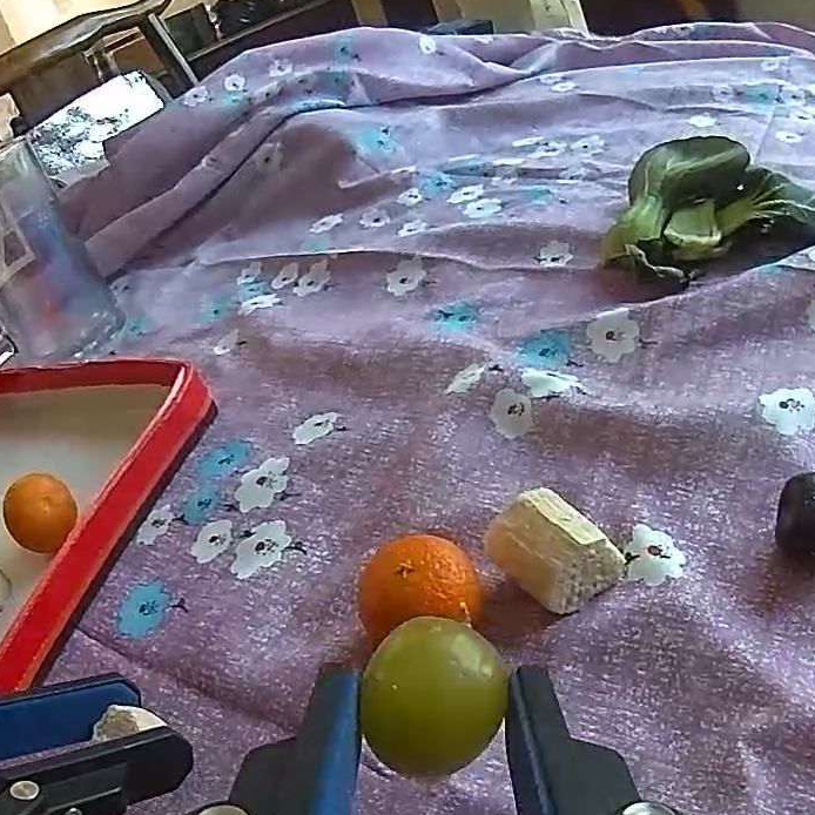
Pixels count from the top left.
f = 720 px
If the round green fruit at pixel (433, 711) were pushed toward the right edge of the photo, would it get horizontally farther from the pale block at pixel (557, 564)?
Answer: no
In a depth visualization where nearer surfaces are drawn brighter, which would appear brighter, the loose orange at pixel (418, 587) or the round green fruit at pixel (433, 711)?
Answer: the round green fruit
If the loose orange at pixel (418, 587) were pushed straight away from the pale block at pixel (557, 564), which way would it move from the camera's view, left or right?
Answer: left
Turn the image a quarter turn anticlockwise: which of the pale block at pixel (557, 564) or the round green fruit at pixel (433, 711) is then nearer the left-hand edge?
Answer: the pale block
